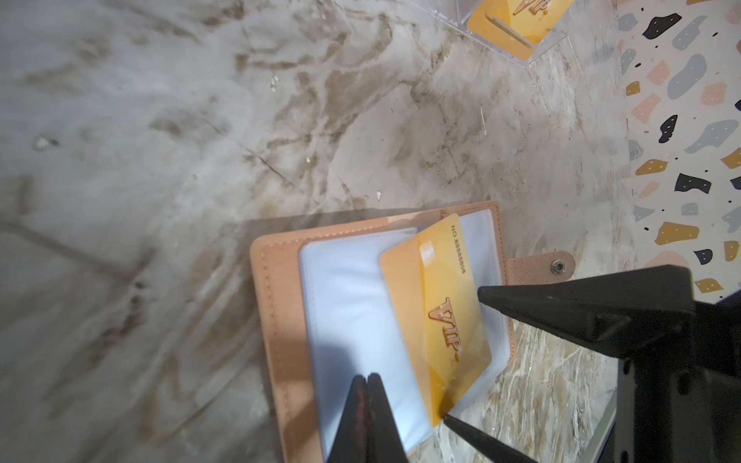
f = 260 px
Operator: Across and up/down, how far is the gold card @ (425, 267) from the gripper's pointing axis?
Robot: 2.8 centimeters to the right / 2.2 centimeters up
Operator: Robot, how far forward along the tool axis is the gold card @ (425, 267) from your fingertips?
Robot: around 4.2 centimeters
